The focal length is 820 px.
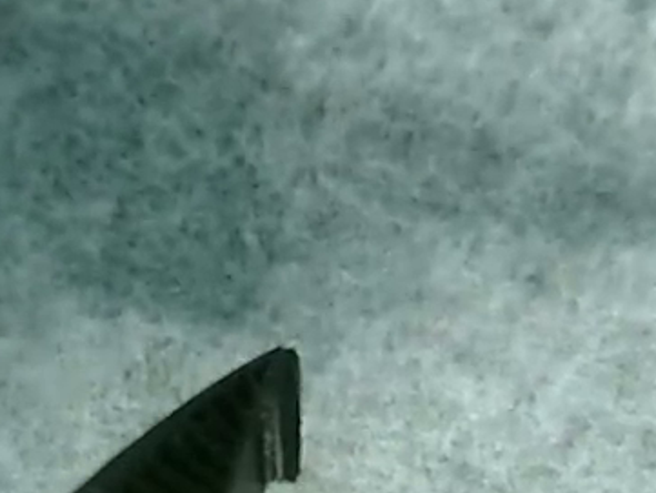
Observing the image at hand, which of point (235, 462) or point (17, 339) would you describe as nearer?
point (235, 462)

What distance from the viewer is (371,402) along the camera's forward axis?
0.13 metres

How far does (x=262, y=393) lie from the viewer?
111mm

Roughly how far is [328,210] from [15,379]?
0.06 metres

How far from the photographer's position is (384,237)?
123 mm

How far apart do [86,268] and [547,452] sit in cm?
8.0

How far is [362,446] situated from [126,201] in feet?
0.18

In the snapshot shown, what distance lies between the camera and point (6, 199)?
0.408 ft

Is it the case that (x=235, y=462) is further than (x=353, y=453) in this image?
No

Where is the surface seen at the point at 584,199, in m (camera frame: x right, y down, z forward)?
(0.038, -0.007, 0.121)

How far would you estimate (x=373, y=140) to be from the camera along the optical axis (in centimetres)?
11.9

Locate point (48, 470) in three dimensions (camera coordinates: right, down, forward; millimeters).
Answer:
(-46, 37, 139)

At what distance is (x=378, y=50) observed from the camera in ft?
0.38

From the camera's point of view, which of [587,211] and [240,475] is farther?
[587,211]

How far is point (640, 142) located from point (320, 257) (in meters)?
0.05

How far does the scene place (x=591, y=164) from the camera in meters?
0.12

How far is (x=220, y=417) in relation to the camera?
107mm

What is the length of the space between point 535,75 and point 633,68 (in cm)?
1.4

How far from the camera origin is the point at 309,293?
12.7 cm

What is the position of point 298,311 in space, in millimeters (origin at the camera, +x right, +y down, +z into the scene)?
(-4, 10, 128)

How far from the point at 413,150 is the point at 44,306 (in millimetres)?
62
